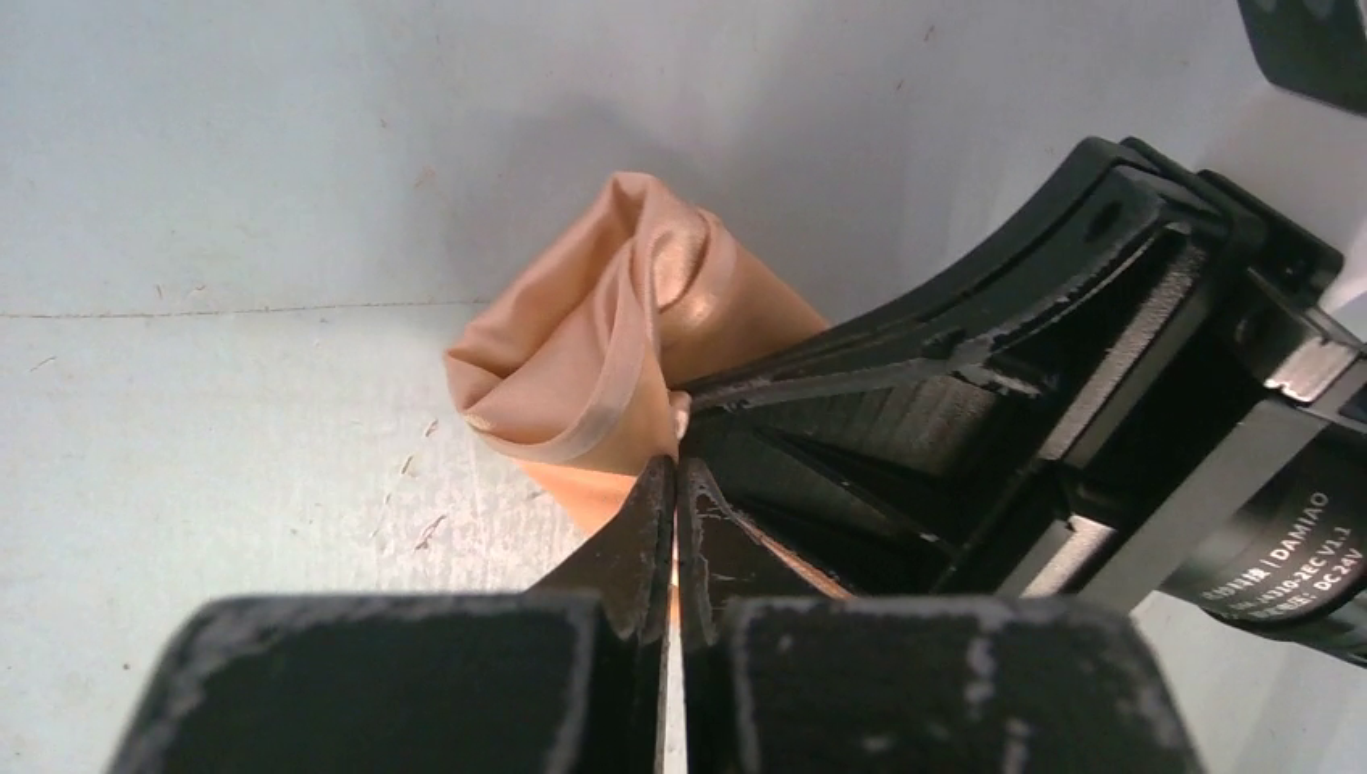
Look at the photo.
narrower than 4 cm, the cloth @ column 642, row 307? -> No.
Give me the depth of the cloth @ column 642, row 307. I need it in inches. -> 5.7 in or so.
